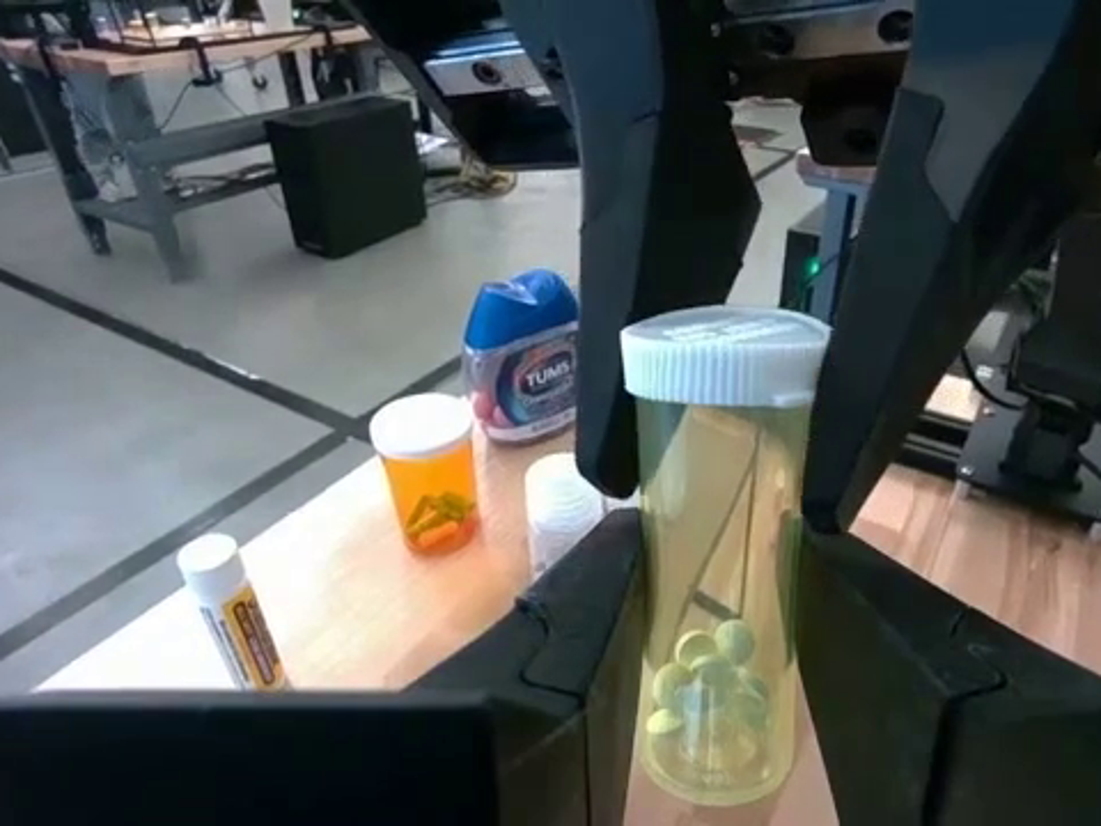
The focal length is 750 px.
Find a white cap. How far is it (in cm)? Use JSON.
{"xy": [719, 356], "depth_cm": 8.8}
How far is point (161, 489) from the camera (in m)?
1.898
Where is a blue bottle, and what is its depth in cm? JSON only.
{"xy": [526, 308], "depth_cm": 39.7}
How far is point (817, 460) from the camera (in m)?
0.094
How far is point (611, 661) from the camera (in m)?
0.067
